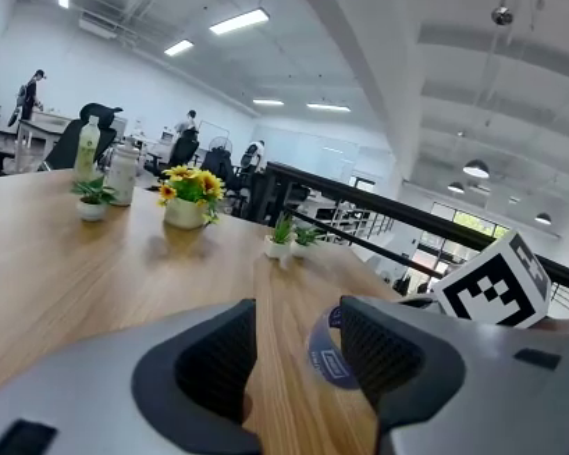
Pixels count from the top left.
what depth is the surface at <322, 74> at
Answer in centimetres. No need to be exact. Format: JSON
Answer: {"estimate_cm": 387}
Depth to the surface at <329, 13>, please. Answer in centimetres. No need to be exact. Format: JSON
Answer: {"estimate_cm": 99}
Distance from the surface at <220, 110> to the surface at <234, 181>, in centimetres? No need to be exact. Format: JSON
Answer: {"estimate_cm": 285}
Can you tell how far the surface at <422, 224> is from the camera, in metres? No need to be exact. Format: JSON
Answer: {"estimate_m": 0.80}
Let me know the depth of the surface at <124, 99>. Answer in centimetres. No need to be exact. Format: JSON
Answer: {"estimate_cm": 368}
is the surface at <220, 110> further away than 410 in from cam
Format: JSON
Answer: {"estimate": false}
